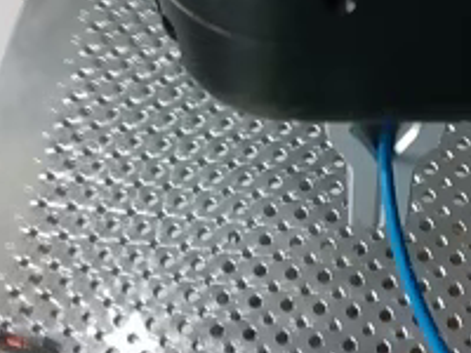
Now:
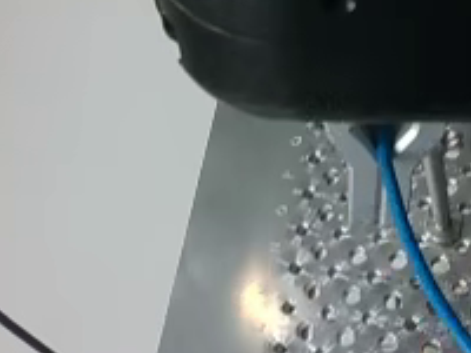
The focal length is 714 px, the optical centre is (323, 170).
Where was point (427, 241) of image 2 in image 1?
out of view
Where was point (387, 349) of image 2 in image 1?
out of view
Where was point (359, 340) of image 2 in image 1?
out of view
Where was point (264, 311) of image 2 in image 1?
out of view
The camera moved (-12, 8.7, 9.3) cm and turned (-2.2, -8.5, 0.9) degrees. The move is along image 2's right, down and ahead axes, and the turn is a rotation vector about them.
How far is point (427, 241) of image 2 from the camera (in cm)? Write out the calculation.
In image 1: out of view, so can't triangulate
Depth ≈ 34.7 cm
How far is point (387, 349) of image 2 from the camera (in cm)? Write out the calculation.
In image 1: out of view, so can't triangulate
Depth ≈ 33.3 cm
